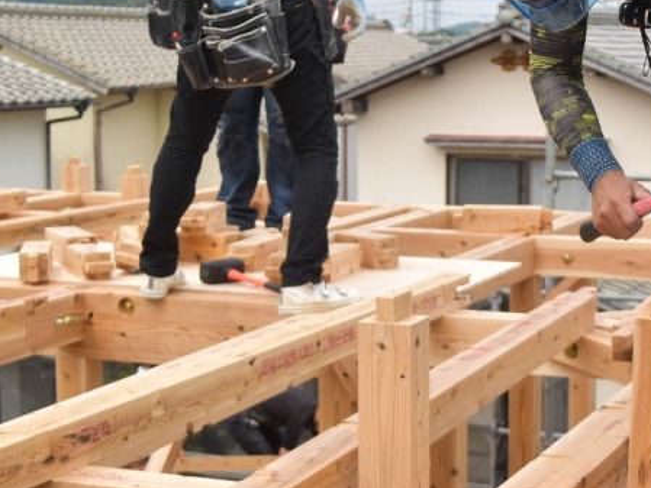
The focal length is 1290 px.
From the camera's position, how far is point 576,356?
410 cm

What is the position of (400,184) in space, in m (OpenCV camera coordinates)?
(1.01, -0.79, 17.20)

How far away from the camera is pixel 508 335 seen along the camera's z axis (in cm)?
334

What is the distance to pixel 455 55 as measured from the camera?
16.6 metres

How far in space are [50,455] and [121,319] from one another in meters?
1.68

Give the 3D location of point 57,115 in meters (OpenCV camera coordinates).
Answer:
(-4.71, -2.30, 23.32)

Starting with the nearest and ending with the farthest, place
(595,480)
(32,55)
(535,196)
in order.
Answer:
(595,480) → (535,196) → (32,55)

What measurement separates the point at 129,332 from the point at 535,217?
2340 mm

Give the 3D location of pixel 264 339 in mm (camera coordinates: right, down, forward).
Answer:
(-155, 248, 3411)

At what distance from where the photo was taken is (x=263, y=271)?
4.56m

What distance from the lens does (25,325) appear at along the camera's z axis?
13.1 feet

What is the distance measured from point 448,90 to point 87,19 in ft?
43.4

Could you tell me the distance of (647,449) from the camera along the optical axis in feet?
7.16

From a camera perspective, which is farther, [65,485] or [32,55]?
[32,55]

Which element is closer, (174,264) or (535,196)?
(174,264)

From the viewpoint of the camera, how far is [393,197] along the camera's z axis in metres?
17.3

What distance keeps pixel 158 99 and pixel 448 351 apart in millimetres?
22065

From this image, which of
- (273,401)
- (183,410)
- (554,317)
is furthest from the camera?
(273,401)

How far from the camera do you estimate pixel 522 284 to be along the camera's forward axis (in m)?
5.63

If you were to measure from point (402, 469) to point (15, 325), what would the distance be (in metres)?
1.81

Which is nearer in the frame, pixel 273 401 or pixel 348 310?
pixel 348 310

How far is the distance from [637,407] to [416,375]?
458 millimetres

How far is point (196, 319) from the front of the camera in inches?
166
